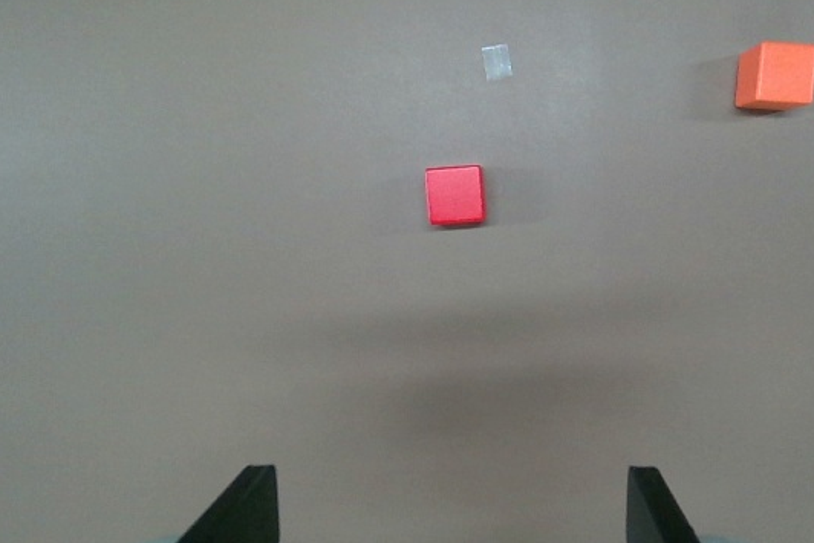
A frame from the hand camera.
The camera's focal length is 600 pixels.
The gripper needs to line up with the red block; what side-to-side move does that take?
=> left by 2.3 cm
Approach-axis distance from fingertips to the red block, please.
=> 35.6 cm
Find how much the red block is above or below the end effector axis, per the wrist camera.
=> up by 8.2 cm
